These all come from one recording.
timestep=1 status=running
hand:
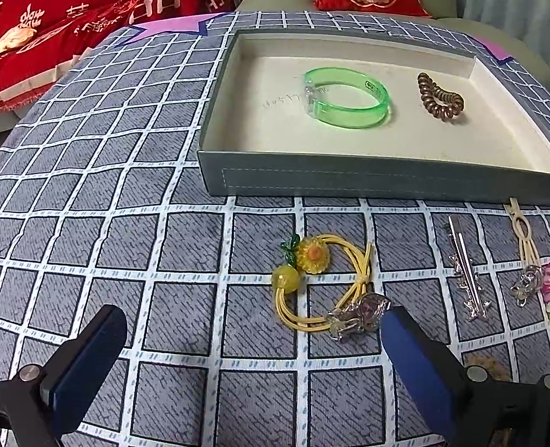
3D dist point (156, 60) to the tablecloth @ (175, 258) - 28.9 cm.
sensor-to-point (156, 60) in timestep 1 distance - 32.2 cm.
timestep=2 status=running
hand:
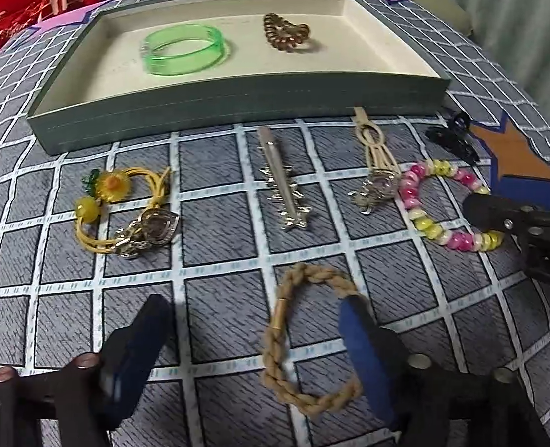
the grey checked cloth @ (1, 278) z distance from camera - 11.8 cm.
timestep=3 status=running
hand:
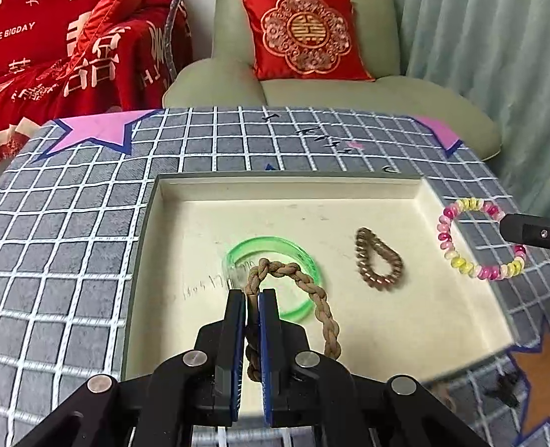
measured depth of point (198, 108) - 45.9 cm.
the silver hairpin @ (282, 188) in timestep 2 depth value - 15.3 cm.
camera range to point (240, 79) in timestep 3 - 75.6 cm.
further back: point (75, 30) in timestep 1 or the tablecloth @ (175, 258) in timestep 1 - Point (75, 30) in timestep 1.
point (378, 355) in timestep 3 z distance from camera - 20.5 cm.
